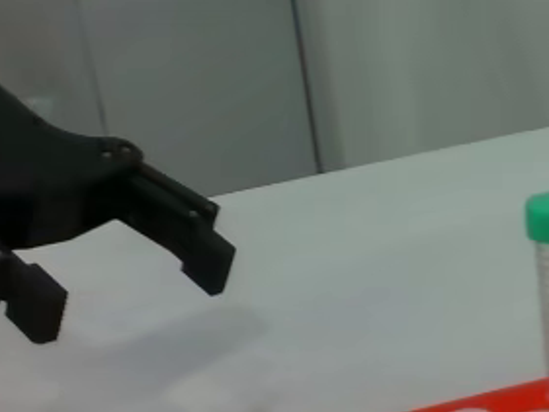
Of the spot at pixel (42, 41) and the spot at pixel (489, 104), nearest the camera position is the spot at pixel (489, 104).
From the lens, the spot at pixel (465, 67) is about 1.29 meters away.
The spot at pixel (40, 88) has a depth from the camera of 1.87 meters.
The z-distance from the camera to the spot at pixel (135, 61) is 1.87 meters.
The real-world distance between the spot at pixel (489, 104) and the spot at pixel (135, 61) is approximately 0.78 meters.
